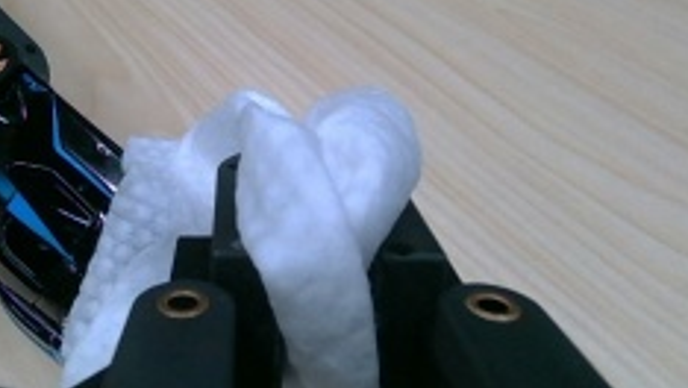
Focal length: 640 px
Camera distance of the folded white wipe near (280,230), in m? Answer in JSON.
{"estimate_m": 0.08}
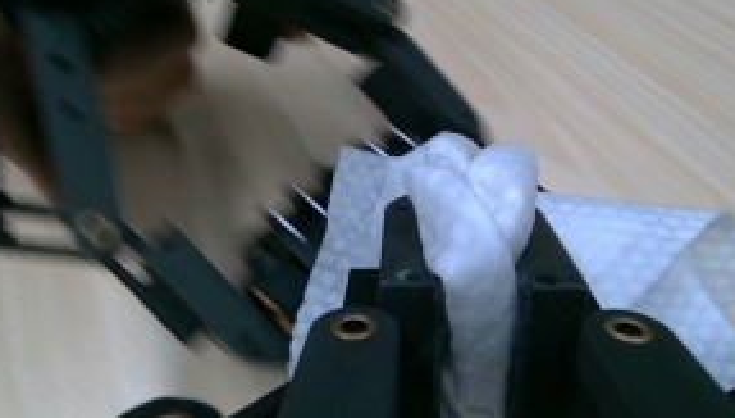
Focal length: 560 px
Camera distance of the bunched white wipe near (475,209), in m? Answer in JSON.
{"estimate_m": 0.08}
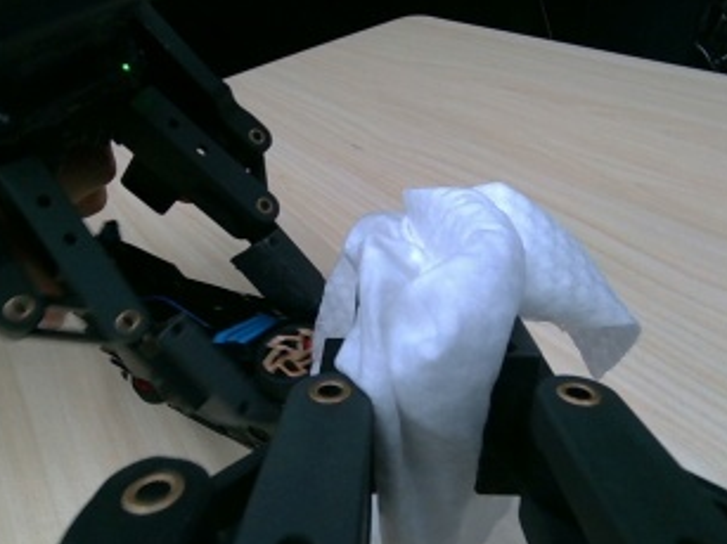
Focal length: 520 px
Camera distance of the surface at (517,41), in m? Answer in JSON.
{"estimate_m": 0.50}
